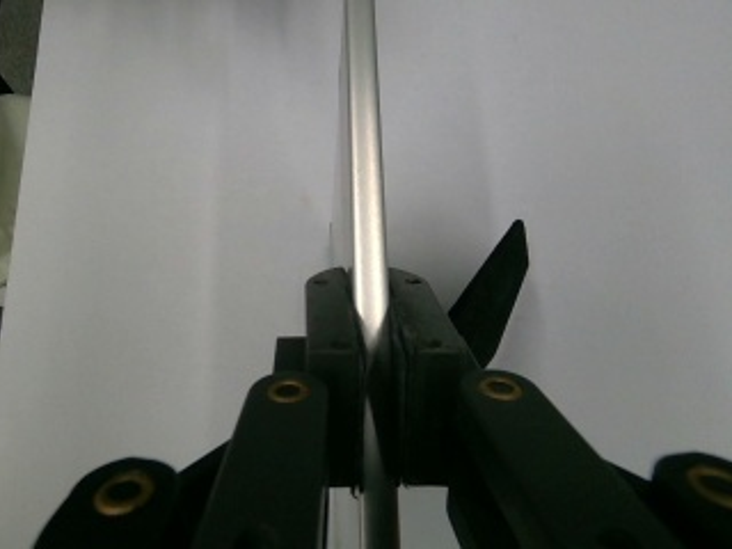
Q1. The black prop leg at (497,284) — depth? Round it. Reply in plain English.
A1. Close to 25 centimeters.

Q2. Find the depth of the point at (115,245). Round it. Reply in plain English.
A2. About 26 centimeters from the camera.

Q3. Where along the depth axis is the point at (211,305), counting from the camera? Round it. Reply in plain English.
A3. I'd say 25 centimeters.

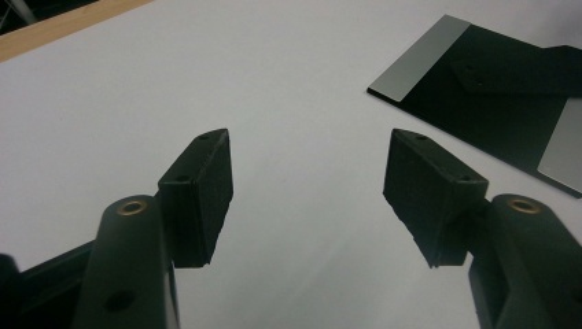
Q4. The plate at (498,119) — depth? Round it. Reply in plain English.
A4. Close to 23 centimeters.

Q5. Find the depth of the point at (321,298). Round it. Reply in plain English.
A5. About 15 centimeters from the camera.

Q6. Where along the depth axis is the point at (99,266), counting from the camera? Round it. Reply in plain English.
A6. I'd say 6 centimeters.

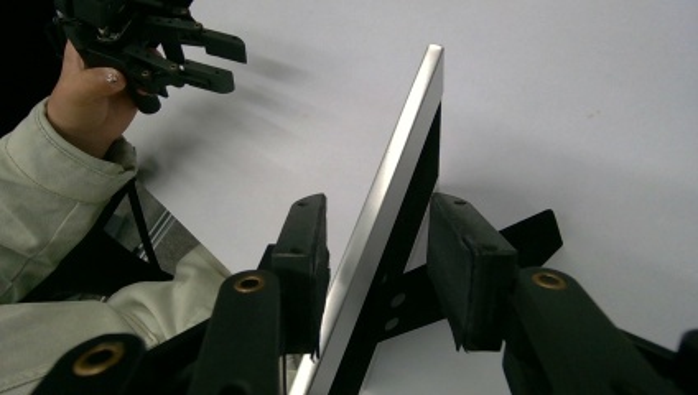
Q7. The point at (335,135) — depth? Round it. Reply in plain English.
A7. Close to 35 centimeters.

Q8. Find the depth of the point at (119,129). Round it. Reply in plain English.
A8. About 41 centimeters from the camera.

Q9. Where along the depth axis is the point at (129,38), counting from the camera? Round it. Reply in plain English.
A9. I'd say 31 centimeters.

